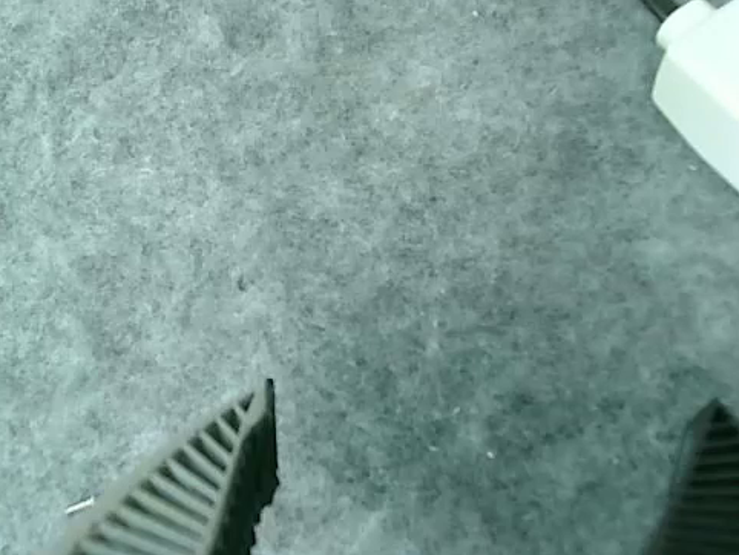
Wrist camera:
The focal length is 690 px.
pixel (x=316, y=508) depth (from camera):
14.6 centimetres.
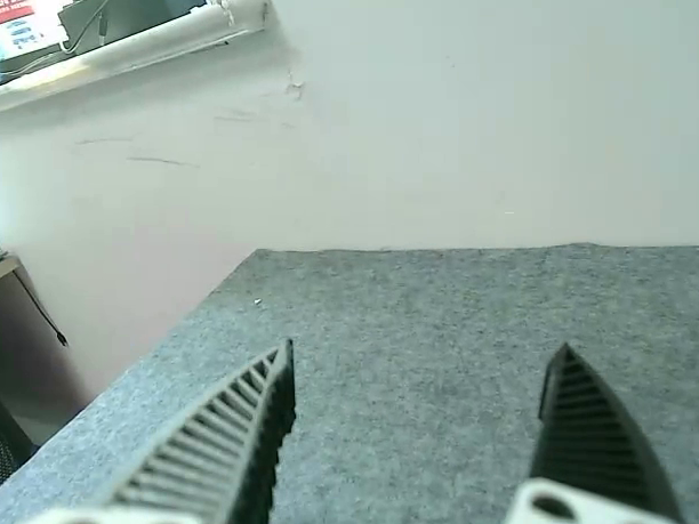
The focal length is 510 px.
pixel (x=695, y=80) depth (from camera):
36.0 centimetres.
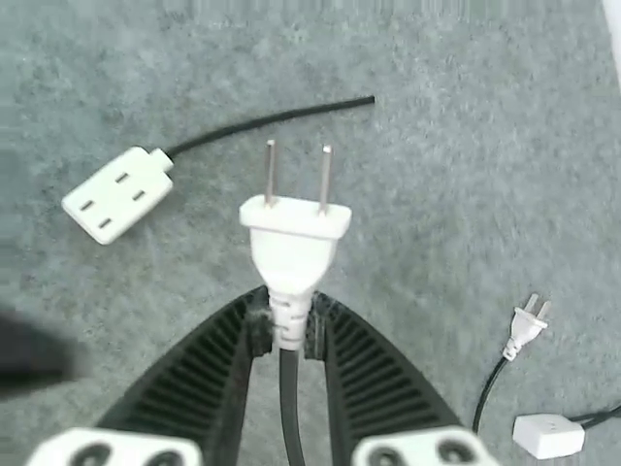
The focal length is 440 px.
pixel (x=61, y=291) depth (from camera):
24.0 centimetres.
